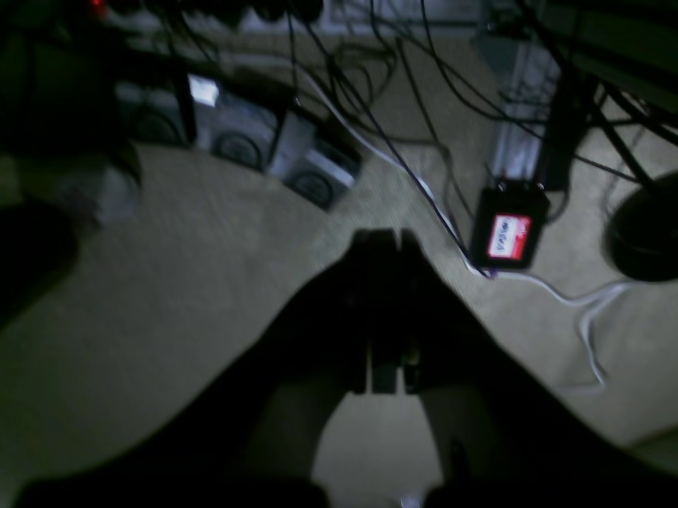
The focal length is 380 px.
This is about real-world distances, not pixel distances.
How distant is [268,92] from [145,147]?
0.753ft

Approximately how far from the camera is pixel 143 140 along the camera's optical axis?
2.024 ft

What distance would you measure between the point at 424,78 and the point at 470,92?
0.065 m

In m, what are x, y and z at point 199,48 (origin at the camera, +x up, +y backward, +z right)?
(0.283, -0.550, -0.189)

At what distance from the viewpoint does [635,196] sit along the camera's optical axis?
590mm

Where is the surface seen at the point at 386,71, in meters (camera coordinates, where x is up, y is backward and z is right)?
(0.250, -0.523, 0.066)

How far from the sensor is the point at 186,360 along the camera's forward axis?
3.117 ft

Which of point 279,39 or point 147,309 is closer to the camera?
point 279,39

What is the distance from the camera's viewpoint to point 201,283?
800mm

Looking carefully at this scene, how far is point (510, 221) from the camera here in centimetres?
51.0

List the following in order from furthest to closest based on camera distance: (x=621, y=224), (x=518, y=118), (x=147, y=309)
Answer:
1. (x=147, y=309)
2. (x=621, y=224)
3. (x=518, y=118)

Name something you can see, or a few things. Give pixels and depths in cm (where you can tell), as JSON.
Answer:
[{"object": "white cable", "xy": [555, 293]}, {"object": "red-and-white label", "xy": [508, 236], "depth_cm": 52.2}]

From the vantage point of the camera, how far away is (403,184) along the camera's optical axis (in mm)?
610

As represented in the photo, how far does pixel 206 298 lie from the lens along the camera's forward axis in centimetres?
82.2

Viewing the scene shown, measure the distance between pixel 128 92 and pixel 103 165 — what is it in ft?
0.428

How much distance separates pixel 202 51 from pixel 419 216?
39.9 centimetres

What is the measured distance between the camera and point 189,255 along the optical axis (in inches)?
30.06
